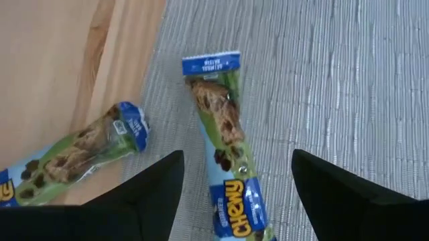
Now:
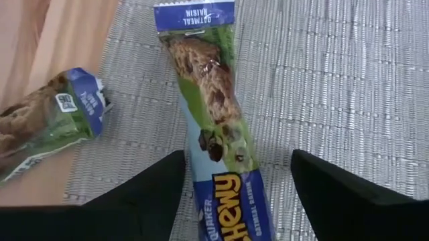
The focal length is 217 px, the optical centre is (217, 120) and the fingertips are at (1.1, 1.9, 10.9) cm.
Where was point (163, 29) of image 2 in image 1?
[188, 74]
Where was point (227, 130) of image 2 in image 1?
[234, 149]
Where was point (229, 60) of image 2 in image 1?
[236, 98]
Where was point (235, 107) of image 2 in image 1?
[240, 133]
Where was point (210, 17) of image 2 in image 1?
[221, 65]
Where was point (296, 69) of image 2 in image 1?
[286, 101]
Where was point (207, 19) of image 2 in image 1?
[219, 66]
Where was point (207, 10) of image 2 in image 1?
[220, 60]
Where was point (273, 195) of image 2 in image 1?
[267, 196]
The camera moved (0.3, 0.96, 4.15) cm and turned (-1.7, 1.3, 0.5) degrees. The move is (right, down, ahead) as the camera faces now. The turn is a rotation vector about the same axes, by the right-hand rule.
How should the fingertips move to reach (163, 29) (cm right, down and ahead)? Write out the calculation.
In image 1: (188, 74)
Lens distortion: small
Without the rotation = (188, 74) rotated by (1.7, -1.3, -0.5) degrees = (182, 67)
Parallax in y = 67 - 29 = 38 px
Pixels from centre = 67 - 120 = -53 px
Depth = (focal length * move down - pixels from centre * move ahead) / parallax = (217 * 0.96 - (-53) * 4.15) / 38 = (208.32 - (-219.95)) / 38 = 428.27 / 38 = 11.3 cm
Right of the camera = (x - centre x) * depth / focal length = (163 - 217) * 11.3 / 217 = -2.8 cm
Down from the camera = (y - centre y) * depth / focal length = (29 - 120) * 11.3 / 217 = -4.7 cm
Offset = (right, down, depth) - fingertips = (-2.8, -4.7, 11.3) - (1.1, 1.9, 10.9) = (-3.9, -6.6, 0.4) cm
Between the fingers? no
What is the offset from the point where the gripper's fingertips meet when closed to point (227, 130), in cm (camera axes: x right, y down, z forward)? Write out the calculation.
In image 1: (234, 149)
Lens distortion: small
Without the rotation = (234, 149) rotated by (1.7, -1.3, -0.5) degrees = (229, 142)
Parallax in y = 142 - 130 = 12 px
Pixels from centre = 142 - 120 = 22 px
Depth = (focal length * move down - pixels from centre * move ahead) / parallax = (217 * 0.96 - 22 * 4.15) / 12 = (208.32 - 91.3) / 12 = 117.02 / 12 = 9.8 cm
Right of the camera = (x - centre x) * depth / focal length = (227 - 217) * 9.8 / 217 = 0.5 cm
Down from the camera = (y - centre y) * depth / focal length = (130 - 120) * 9.8 / 217 = 0.5 cm
Offset = (right, down, depth) - fingertips = (0.5, 0.5, 9.8) - (1.1, 1.9, 10.9) = (-0.6, -1.4, -1.1) cm
Between the fingers? maybe
